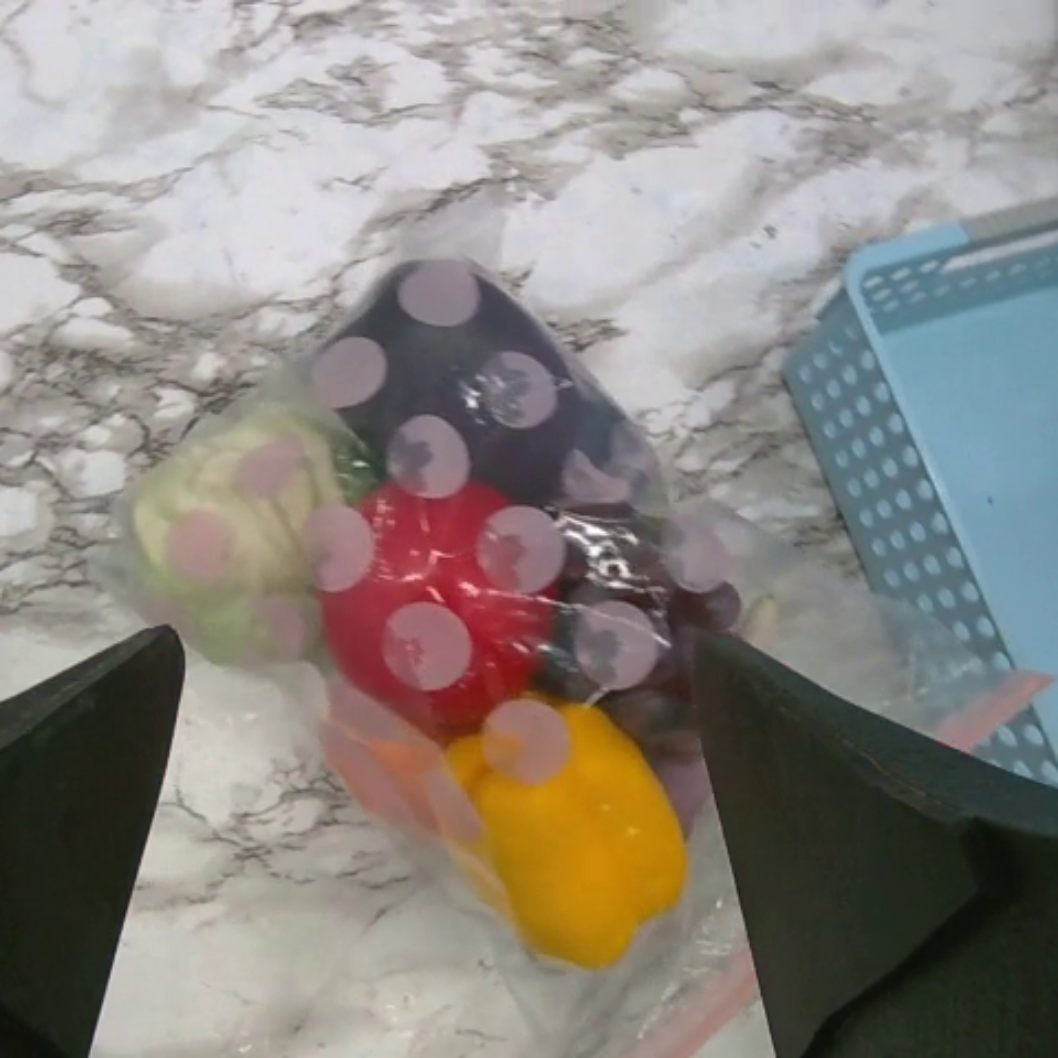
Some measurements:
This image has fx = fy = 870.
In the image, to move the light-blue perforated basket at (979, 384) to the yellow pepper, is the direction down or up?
down
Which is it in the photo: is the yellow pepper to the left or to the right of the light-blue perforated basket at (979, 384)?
left
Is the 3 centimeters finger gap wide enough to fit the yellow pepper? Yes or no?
no
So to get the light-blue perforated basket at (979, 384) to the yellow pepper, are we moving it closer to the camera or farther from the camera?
closer
